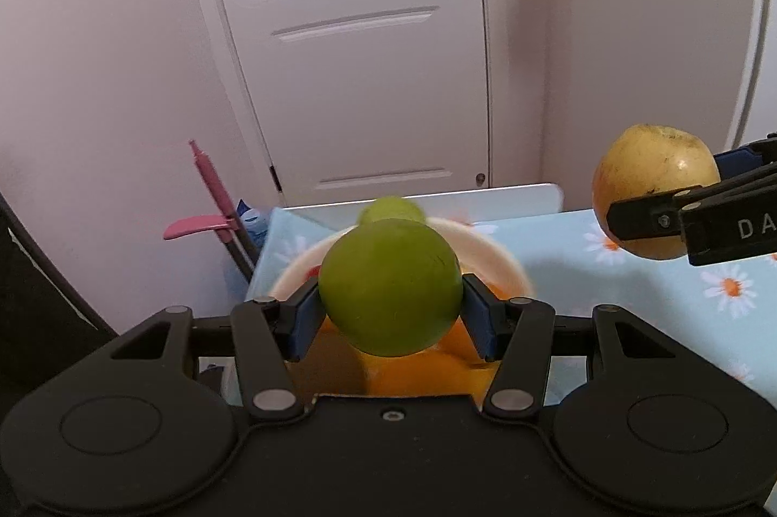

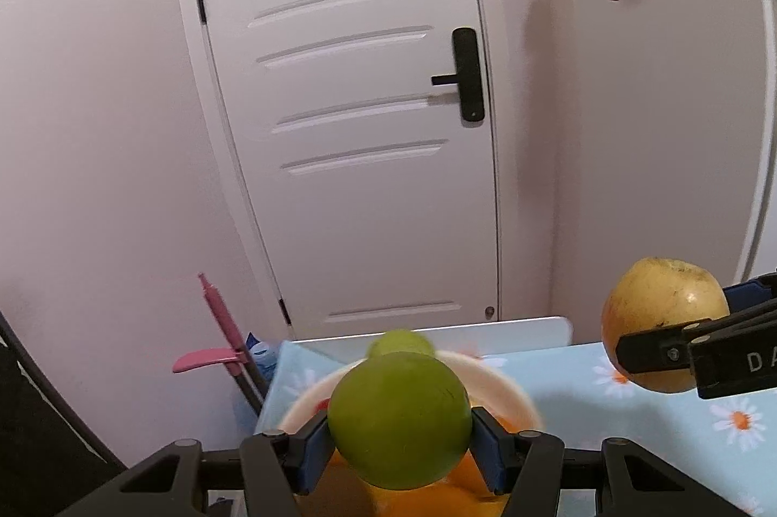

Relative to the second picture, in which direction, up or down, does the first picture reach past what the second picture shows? Down
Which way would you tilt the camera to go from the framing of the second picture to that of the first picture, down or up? Down
